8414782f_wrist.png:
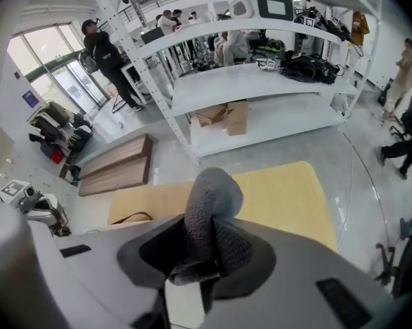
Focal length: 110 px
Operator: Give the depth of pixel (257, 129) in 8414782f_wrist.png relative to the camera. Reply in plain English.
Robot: That's 998 mm.
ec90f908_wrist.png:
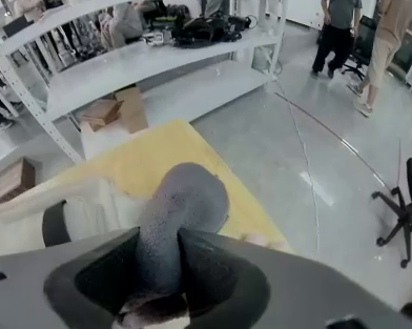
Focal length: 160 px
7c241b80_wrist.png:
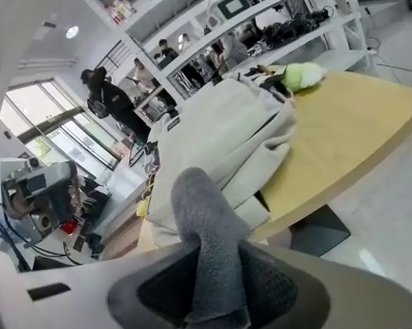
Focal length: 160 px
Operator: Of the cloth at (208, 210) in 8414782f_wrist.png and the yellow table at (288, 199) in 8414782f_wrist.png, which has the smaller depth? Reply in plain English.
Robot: The cloth is the nearer one.
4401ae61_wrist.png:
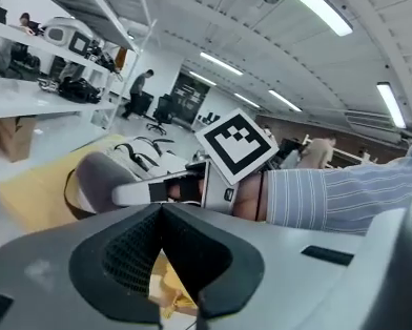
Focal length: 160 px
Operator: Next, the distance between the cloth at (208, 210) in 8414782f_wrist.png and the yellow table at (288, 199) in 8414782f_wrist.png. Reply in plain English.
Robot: roughly 200 mm
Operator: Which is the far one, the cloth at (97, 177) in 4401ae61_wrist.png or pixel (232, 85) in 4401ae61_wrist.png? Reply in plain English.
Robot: That would be pixel (232, 85) in 4401ae61_wrist.png.
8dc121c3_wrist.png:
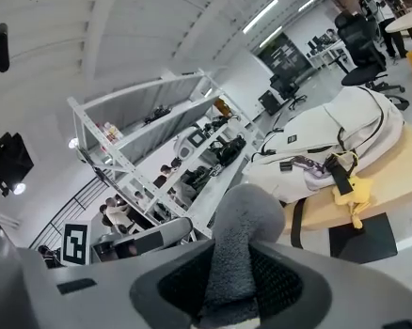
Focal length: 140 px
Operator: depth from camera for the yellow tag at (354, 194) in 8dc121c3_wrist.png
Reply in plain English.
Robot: 164 mm.
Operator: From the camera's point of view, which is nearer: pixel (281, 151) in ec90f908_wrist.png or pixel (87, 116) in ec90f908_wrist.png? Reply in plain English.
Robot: Pixel (87, 116) in ec90f908_wrist.png is closer.
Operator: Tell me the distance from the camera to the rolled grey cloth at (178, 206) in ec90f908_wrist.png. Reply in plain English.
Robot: The rolled grey cloth at (178, 206) in ec90f908_wrist.png sits about 107 mm away.
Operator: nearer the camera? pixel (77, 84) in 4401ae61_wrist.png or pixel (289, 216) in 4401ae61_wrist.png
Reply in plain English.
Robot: Pixel (289, 216) in 4401ae61_wrist.png is closer to the camera.
